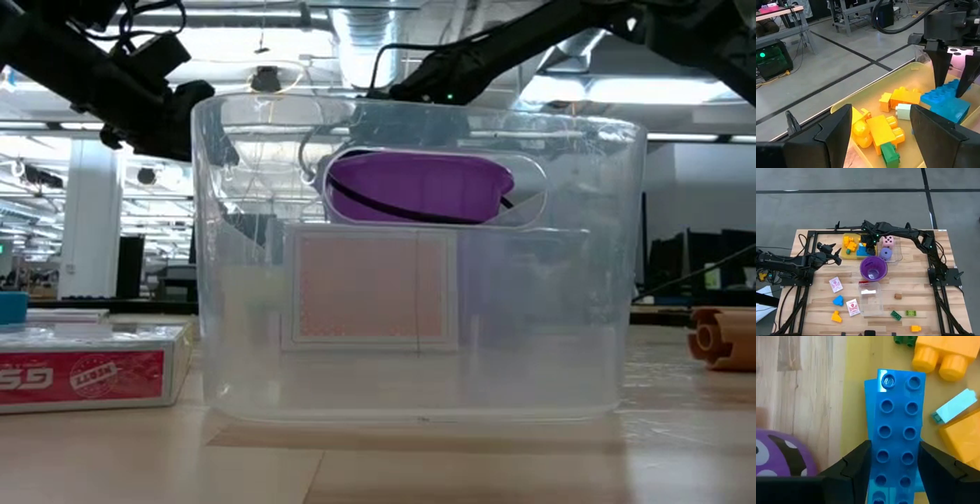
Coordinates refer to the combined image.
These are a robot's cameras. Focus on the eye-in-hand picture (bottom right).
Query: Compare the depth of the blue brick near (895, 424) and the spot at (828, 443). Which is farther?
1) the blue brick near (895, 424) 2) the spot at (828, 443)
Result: 2) the spot at (828, 443)
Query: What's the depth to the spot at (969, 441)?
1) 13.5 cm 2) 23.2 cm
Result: 1) 13.5 cm
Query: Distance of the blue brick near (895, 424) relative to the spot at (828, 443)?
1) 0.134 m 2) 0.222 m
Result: 1) 0.134 m
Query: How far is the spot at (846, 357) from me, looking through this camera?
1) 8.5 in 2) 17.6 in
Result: 1) 8.5 in
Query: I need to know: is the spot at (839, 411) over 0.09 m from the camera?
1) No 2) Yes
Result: 2) Yes
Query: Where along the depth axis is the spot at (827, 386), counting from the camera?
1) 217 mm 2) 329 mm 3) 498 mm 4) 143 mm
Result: 1) 217 mm
